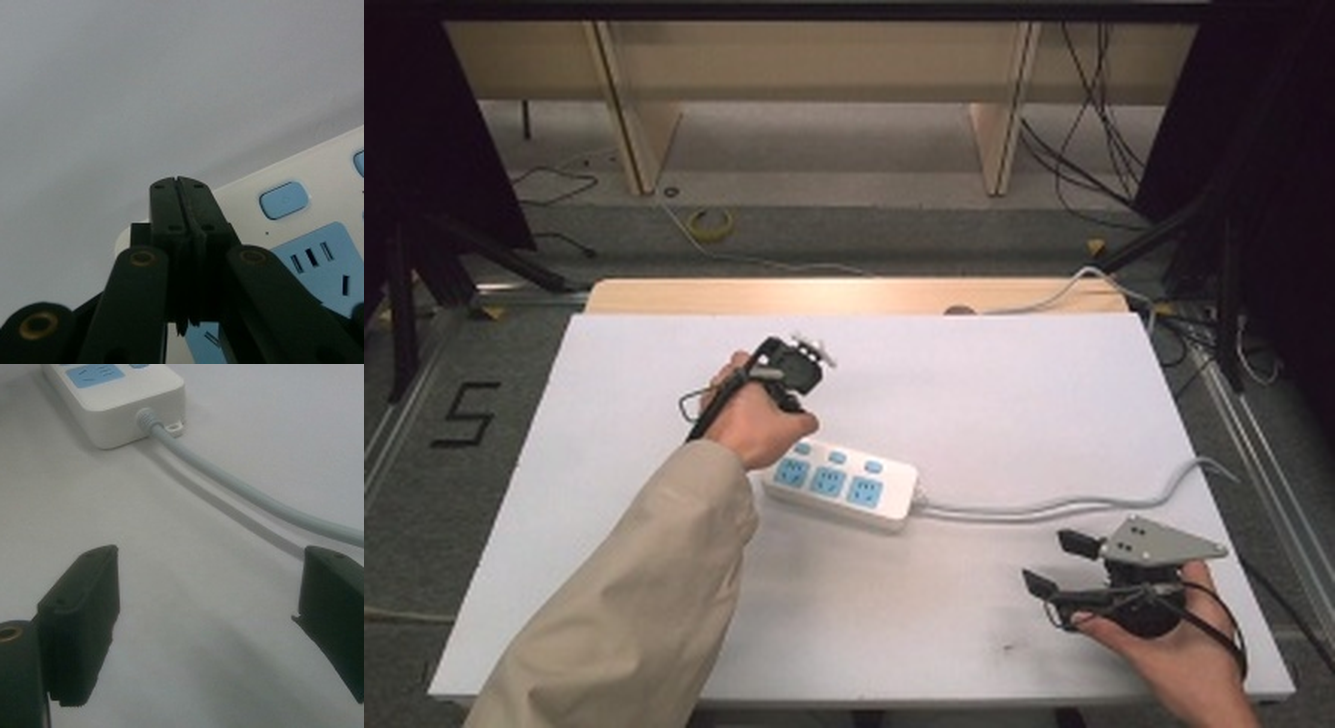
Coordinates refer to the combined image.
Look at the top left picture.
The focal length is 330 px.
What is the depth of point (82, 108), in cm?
18.6
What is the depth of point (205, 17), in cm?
18.8
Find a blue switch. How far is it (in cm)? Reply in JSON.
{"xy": [284, 200], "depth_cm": 13.4}
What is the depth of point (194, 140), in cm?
17.6
